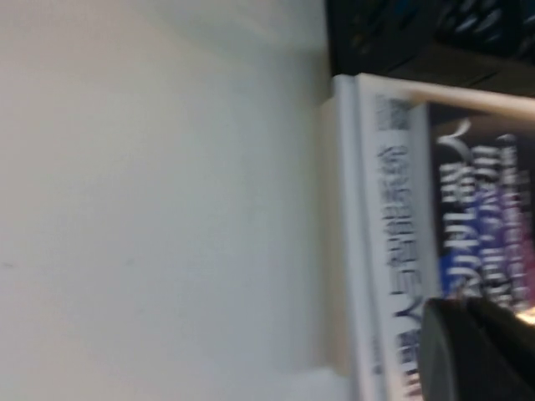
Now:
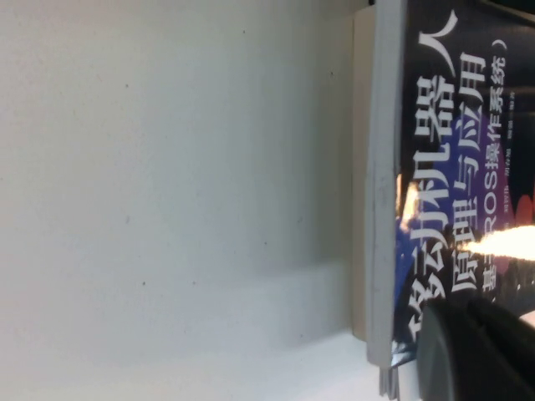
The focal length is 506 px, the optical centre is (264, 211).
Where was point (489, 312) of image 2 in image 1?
on the gripper
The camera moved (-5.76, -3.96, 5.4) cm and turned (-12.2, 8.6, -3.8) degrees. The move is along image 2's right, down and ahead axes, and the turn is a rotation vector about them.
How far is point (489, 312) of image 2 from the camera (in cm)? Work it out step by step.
Match in image 1: it moves with the camera, so can't triangulate
Estimated depth ≈ 10.3 cm
